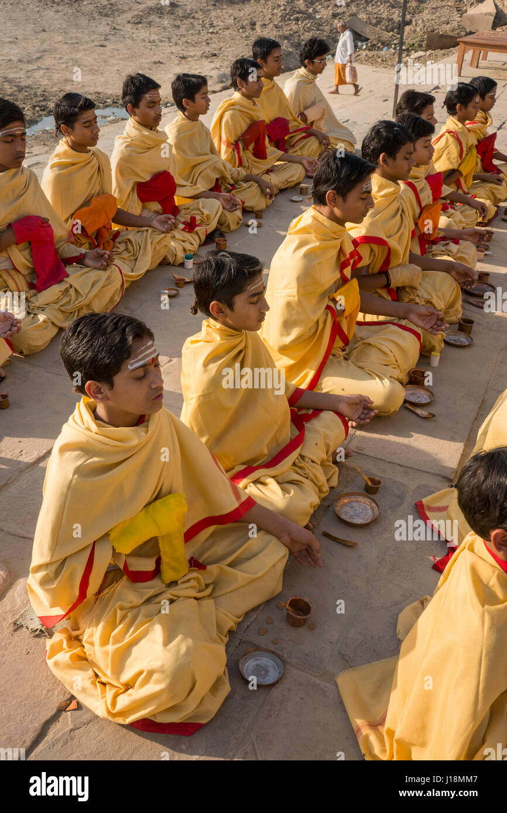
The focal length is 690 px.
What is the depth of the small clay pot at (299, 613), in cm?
327.7
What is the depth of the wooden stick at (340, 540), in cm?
372.3
